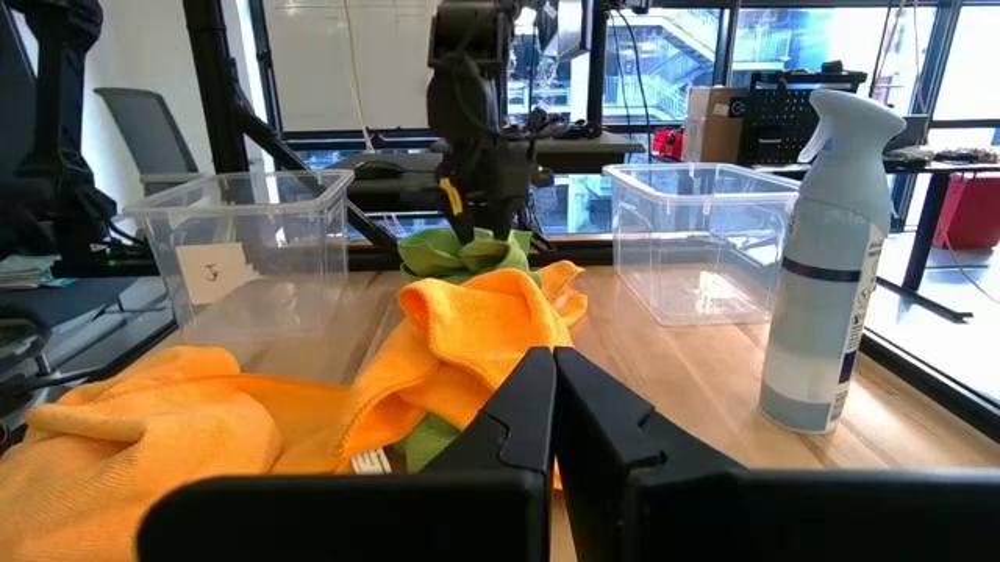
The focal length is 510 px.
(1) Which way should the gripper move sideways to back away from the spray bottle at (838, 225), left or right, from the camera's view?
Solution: left
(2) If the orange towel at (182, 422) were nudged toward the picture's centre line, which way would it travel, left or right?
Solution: right
